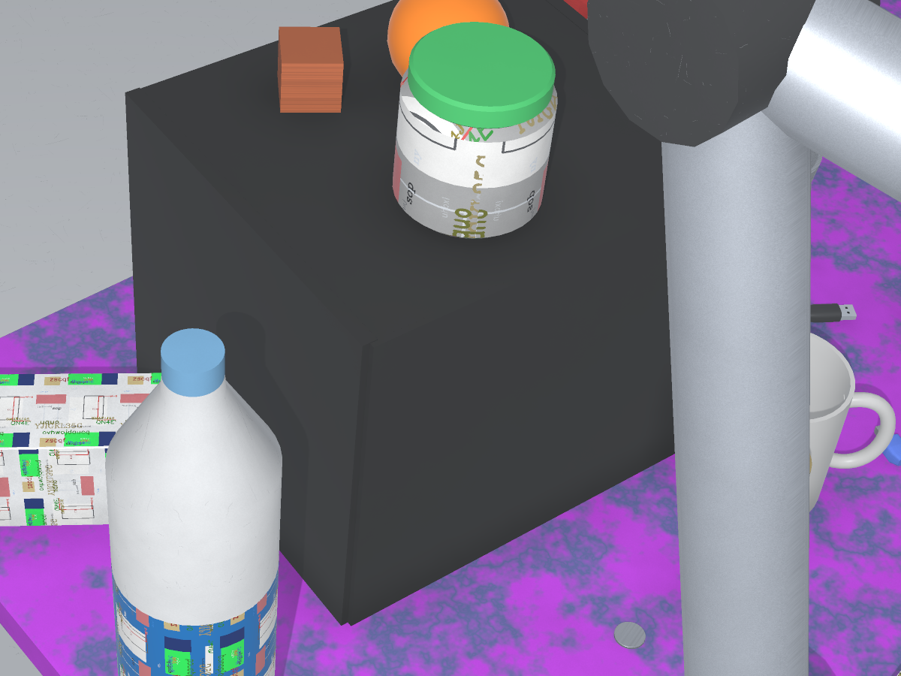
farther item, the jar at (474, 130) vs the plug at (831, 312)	the plug
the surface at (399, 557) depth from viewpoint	116 centimetres
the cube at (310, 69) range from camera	111 centimetres
